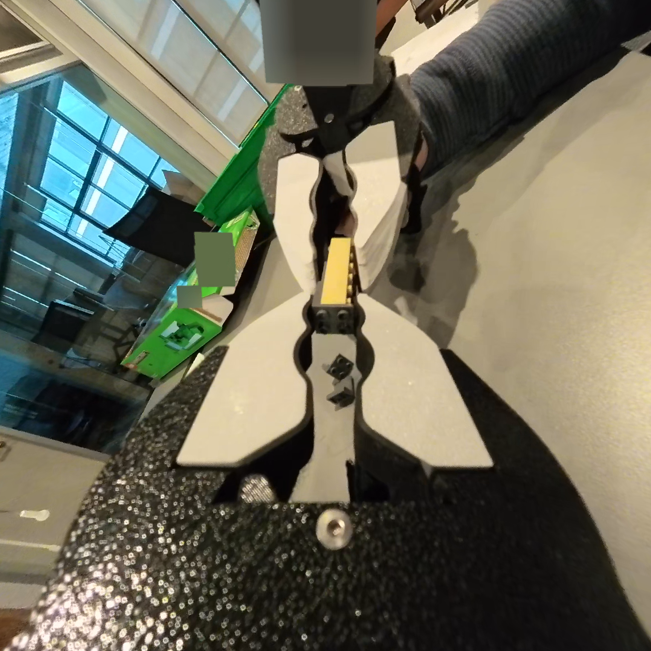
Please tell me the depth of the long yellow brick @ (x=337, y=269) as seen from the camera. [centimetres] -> roughly 13.3 cm
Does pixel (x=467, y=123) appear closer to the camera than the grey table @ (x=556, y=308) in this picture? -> no
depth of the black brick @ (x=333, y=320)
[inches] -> roughly 4.7 in
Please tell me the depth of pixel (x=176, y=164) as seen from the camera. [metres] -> roughly 3.854 m
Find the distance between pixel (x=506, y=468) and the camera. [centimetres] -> roughly 6.3 cm
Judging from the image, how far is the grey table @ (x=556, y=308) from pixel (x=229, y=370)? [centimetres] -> roughly 14.2 cm
